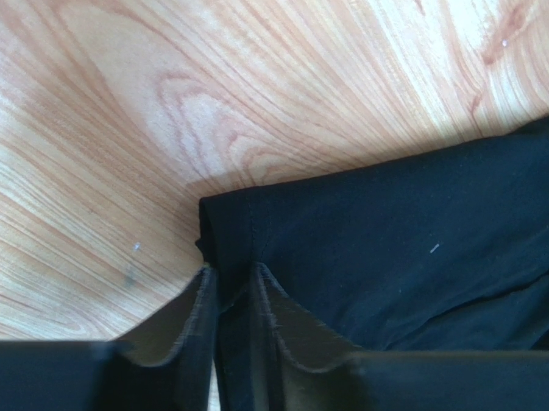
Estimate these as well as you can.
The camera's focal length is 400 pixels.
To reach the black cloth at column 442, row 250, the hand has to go right.
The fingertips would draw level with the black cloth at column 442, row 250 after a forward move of 5 centimeters.
